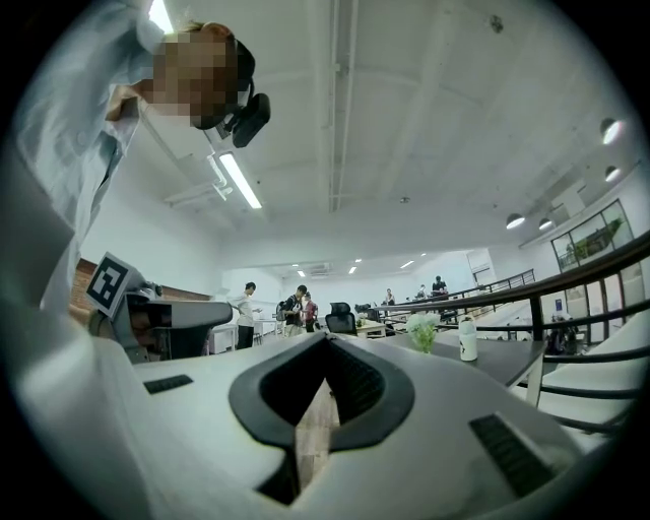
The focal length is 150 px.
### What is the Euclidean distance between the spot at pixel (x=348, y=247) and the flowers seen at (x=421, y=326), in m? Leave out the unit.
3.163

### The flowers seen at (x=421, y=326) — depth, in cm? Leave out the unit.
51.4

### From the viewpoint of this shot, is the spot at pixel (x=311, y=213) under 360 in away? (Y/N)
Y

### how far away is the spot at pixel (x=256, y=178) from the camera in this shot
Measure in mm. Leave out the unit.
2578

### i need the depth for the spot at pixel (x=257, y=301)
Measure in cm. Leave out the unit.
525.2

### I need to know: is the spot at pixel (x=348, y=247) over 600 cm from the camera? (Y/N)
N

